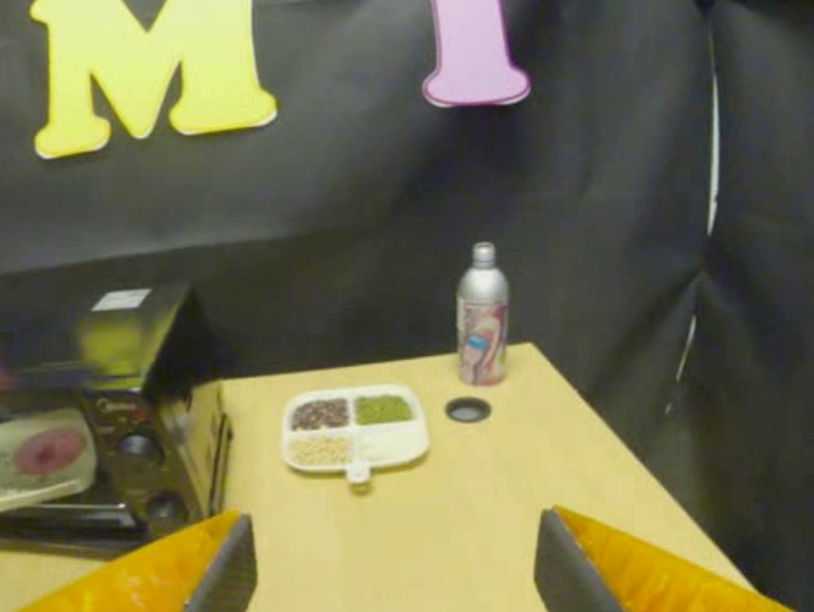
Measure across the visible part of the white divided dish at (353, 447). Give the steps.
True span ≈ 15.6 cm
Edge pixels: (283, 441), (425, 428)
Span in the image = √((425 − 283)² + (441 − 428)²) = 143 px
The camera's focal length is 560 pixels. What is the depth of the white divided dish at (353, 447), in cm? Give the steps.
Distance = focal length × true span ÷ span in the image = 560 × 15.6 ÷ 143 = 61.1 cm
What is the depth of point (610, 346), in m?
0.879
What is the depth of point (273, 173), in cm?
71.2
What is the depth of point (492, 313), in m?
0.643
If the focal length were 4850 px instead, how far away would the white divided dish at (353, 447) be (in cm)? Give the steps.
Distance = focal length × true span ÷ span in the image = 4850 × 15.6 ÷ 143 = 529.1 cm
